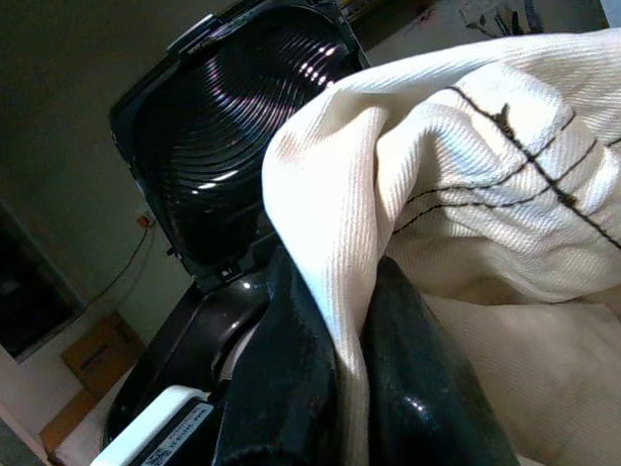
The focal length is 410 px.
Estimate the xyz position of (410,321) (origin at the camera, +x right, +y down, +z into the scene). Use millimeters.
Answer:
(15, 14, 63)

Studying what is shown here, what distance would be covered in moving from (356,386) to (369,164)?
1.55 inches

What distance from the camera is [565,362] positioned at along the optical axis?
99mm

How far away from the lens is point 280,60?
24.38 inches

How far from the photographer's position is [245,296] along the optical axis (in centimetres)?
73.9

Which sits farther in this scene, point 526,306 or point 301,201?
point 526,306

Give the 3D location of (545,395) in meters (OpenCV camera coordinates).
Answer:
(0.055, 0.038, 0.094)

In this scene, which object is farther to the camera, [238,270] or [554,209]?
[238,270]

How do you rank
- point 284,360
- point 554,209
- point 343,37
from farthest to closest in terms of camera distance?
point 343,37 → point 554,209 → point 284,360

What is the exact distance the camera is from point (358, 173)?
0.074 m

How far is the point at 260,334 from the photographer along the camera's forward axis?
0.063m

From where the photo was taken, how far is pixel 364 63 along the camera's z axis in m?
0.605

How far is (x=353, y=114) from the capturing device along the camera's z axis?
8.4 cm

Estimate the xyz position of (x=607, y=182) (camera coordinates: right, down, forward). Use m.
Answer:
(0.058, -0.010, 0.079)

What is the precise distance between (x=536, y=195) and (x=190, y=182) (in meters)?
0.670

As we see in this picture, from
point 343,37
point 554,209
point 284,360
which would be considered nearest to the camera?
point 284,360

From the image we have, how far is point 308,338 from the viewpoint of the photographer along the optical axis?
0.199 feet

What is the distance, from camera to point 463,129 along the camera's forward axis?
7.7 centimetres

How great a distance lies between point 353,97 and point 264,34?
0.602 m

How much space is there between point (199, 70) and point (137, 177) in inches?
8.63

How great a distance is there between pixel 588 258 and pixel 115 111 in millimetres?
770

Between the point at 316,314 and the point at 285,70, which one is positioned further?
the point at 285,70

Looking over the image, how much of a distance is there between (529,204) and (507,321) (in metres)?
0.035
